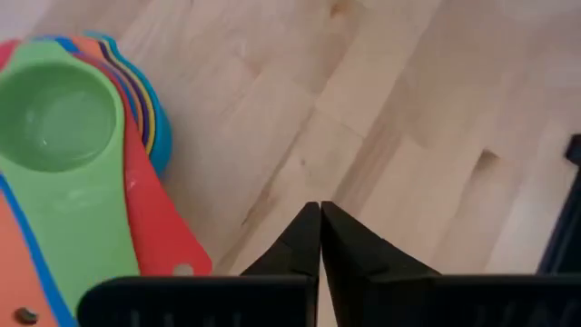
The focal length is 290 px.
From the camera's point of view, is the green cup at [56, 115] more than 60 mm away? Yes or no? Yes.
From the camera's point of view, is the spot at pixel [15, 54] more than 70 mm away? Yes or no? Yes.
From the camera's point of view, is the spot at pixel [477, 35] more than 200 mm away? Yes or no? Yes.
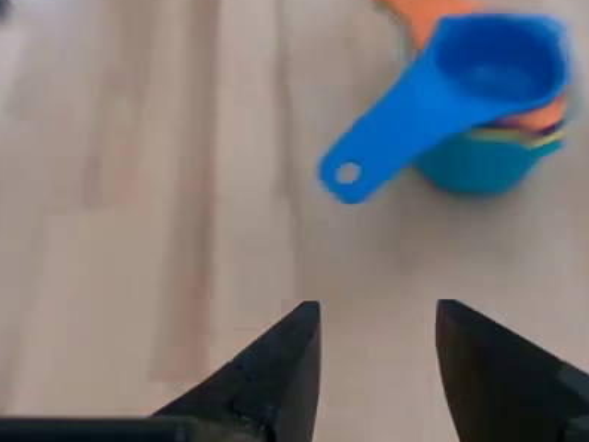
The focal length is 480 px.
From the camera's point of view, is the blue cup at [491, 64] more than 130 mm away? Yes or no? Yes.
From the camera's point of view, is the spot at pixel [488, 305] more than 100 mm away? Yes or no? Yes.
From the camera's point of view, is the spot at pixel [461, 33] more than 97 mm away? Yes or no? Yes.
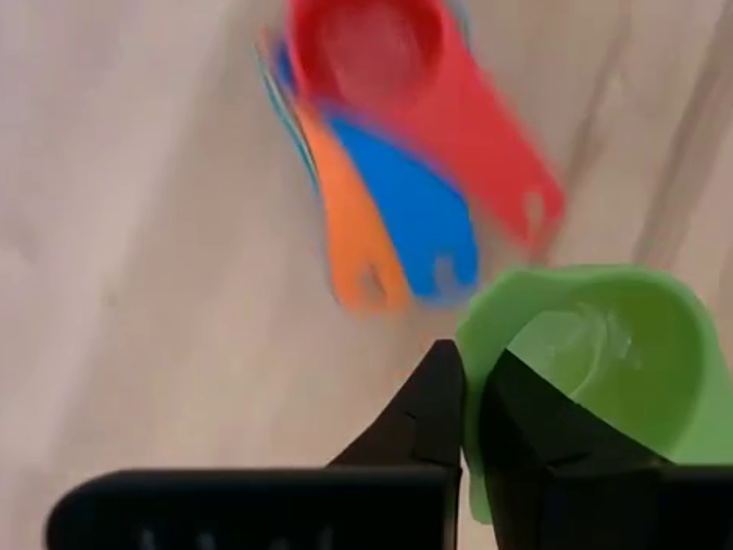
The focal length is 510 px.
From the camera's point of view, is the red cup at [388, 60] more than 100 mm away? Yes or no? Yes.
From the camera's point of view, is the spot at pixel [435, 388] more than 160 mm away? Yes or no? No.
From the camera's point of view, is the spot at pixel [58, 360] more than 180 mm away? Yes or no? Yes.
